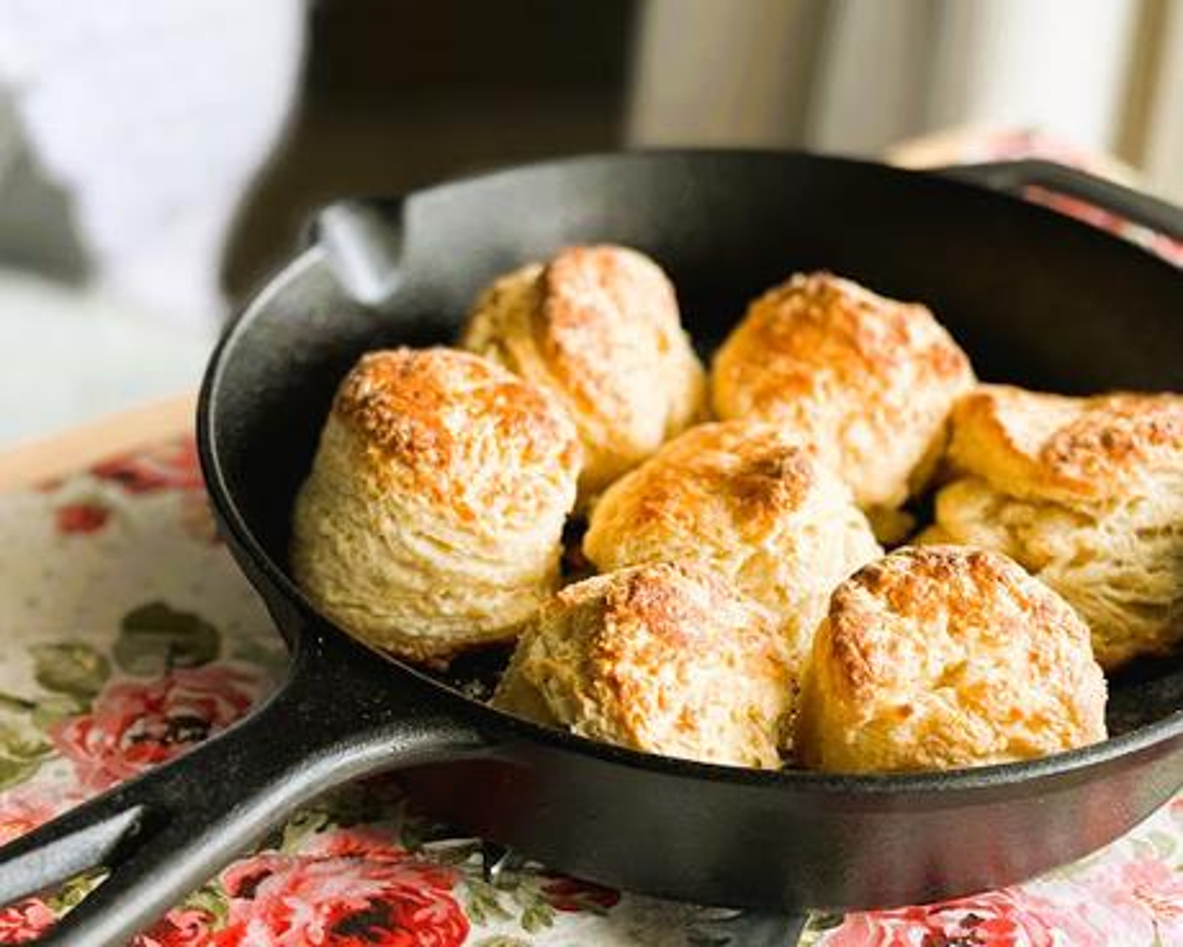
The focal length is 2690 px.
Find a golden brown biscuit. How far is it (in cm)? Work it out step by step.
Pixel: (435, 503)
Endpoints: (387, 649), (482, 358)
Size in pixels = sqrt((482 - 387)**2 + (649 - 358)**2) = 306 px
Physical size ~ 6.6 cm
Depth = focal length * physical size / size in pixels = 2690 * 6.6 / 306 = 58.0 cm
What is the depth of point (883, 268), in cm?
72.5
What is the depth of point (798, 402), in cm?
63.5
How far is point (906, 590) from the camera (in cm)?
54.5
